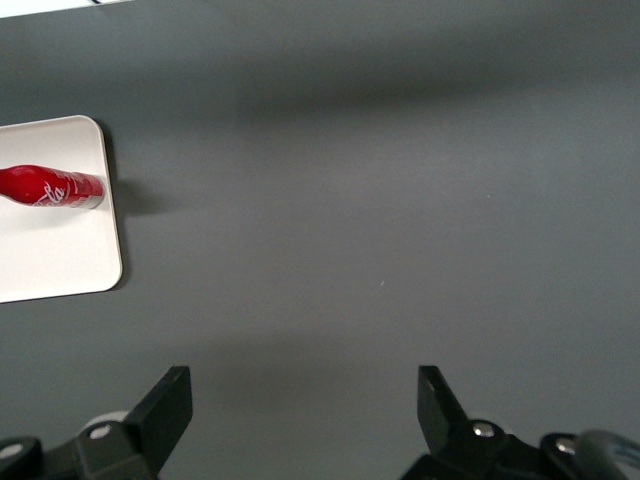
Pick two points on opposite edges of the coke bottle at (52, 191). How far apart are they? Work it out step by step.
Actual size ≈ 4.7 cm
Endpoints: (52, 206), (53, 169)
Apparent size = √((53 − 52)² + (206 − 169)²) = 37 px
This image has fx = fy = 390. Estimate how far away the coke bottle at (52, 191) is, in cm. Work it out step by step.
Distance from the camera = focal length × actual size / apparent size = 390 × 4.7 / 37 = 49.5 cm
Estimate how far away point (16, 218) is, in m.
0.586
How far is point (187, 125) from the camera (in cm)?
56.6
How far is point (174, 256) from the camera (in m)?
0.575
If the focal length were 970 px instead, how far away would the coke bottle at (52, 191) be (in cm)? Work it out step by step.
Distance from the camera = focal length × actual size / apparent size = 970 × 4.7 / 37 = 123.2 cm
